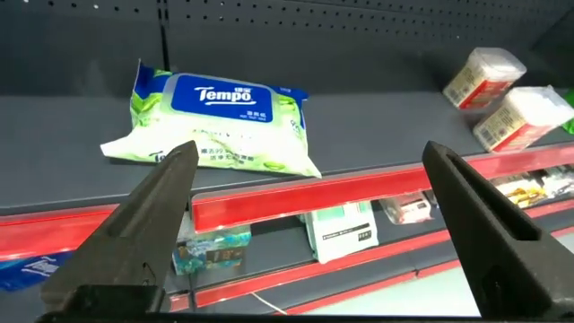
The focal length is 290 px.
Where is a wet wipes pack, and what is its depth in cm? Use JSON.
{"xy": [224, 121], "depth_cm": 27.7}
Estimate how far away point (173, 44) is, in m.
0.411
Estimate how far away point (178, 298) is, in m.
0.620
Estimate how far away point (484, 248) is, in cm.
8.2
